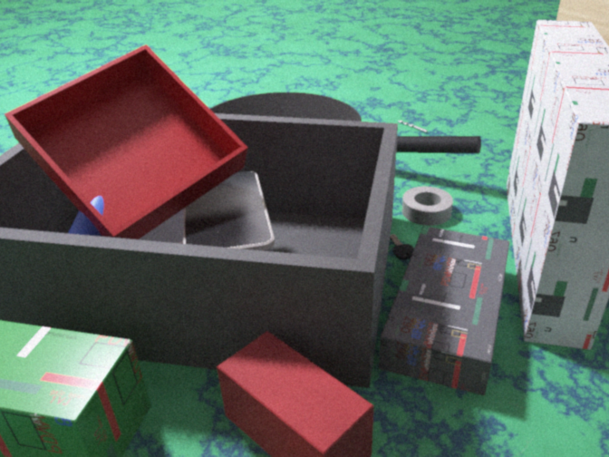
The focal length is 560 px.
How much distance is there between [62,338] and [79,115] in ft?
0.73

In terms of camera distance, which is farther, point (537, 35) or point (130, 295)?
point (537, 35)

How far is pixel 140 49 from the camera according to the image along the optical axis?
1.774 ft

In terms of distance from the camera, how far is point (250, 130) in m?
0.62

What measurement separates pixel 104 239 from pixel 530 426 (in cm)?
35.3

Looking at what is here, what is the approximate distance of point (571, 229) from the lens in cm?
41.8

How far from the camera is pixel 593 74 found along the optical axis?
1.475 ft

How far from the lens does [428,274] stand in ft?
1.68

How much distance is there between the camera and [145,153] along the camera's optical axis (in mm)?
530

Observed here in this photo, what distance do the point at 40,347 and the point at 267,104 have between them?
1.905 ft

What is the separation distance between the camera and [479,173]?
0.75 meters

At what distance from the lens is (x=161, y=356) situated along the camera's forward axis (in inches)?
19.02

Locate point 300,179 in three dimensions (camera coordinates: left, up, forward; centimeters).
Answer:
(0.4, 5.6, 64.6)

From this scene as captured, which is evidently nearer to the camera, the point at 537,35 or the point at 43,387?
the point at 43,387

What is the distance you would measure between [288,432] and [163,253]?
156 millimetres

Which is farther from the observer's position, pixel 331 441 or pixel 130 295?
pixel 130 295

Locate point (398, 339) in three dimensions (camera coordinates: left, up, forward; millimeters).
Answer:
(-75, -89, 444)

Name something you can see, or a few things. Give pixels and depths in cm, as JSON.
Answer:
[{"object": "box", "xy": [575, 180], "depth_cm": 39.6}, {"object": "block", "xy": [293, 403], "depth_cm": 37.6}, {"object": "tray", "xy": [128, 143], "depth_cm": 53.1}]
